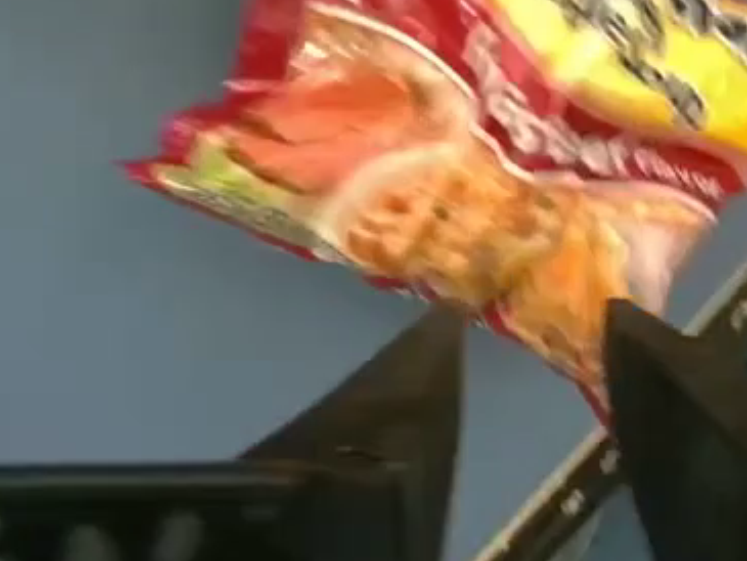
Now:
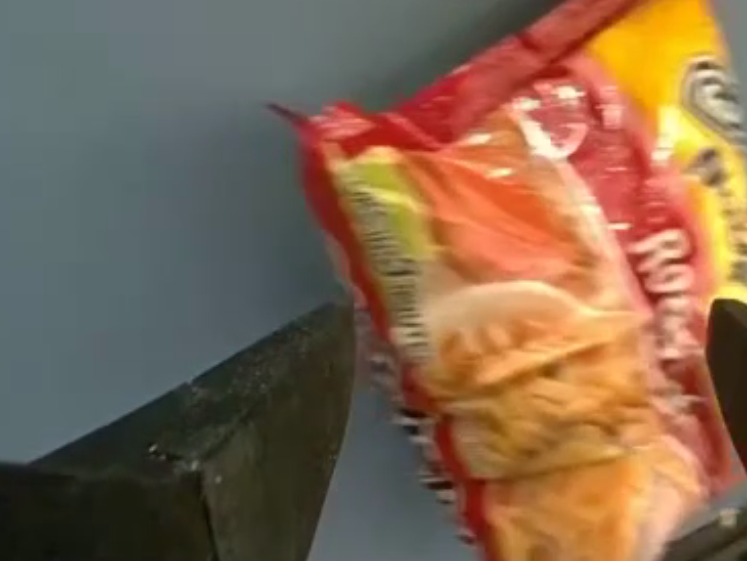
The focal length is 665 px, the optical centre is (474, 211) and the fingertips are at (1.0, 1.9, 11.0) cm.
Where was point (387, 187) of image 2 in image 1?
[219, 170]
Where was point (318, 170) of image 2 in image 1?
[164, 191]
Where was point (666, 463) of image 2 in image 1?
[633, 213]
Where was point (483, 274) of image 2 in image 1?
[334, 181]
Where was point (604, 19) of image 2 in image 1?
out of view
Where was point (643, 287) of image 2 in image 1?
[479, 91]
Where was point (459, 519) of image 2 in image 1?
[499, 335]
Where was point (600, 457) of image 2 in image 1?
[534, 250]
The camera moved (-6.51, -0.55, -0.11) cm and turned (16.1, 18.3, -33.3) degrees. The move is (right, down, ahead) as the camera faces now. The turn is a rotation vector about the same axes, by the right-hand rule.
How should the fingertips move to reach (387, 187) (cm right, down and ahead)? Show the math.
In image 1: (219, 170)
Lens distortion: small
With the camera's turn undone = (219, 170) rotated by (-16.1, -18.3, 33.3) degrees = (-28, 132)
Disparity in x = -28 − 387 = -415 px
Pixels from centre = -28 − 474 = -502 px
Depth = (focal length × move right − pixels from centre × move ahead) ÷ disparity = (665 × (-6.51) − (-502) × (-0.11)) ÷ (-415) = (-4329.15 − 55.22) ÷ (-415) = -4384.37 ÷ (-415) = 10.6 cm
Right of the camera = (x − centre x) × depth ÷ focal length = (387 − 474) × 10.6 ÷ 665 = -1.4 cm
Down from the camera = (y − centre y) × depth ÷ focal length = (187 − 211) × 10.6 ÷ 665 = -0.4 cm
From the fingertips = (right, down, depth) − fingertips = (-1.4, -0.4, 10.6) − (1.0, 1.9, 11.0) = (-2.4, -2.3, -0.4) cm
Between the fingers? no
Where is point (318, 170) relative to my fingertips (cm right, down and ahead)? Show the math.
In image 1: (164, 191)
Lens distortion: small
With the camera's turn undone = (164, 191) rotated by (-16.1, -18.3, 33.3) degrees = (-110, 111)
Disparity in x = -110 − 318 = -428 px
Pixels from centre = -110 − 474 = -584 px
Depth = (focal length × move right − pixels from centre × move ahead) ÷ disparity = (665 × (-6.51) − (-584) × (-0.11)) ÷ (-428) = (-4329.15 − 64.24) ÷ (-428) = -4393.39 ÷ (-428) = 10.3 cm
Right of the camera = (x − centre x) × depth ÷ focal length = (318 − 474) × 10.3 ÷ 665 = -2.4 cm
Down from the camera = (y − centre y) × depth ÷ focal length = (170 − 211) × 10.3 ÷ 665 = -0.6 cm
From the fingertips = (right, down, depth) − fingertips = (-2.4, -0.6, 10.3) − (1.0, 1.9, 11.0) = (-3.4, -2.5, -0.7) cm
Between the fingers? no
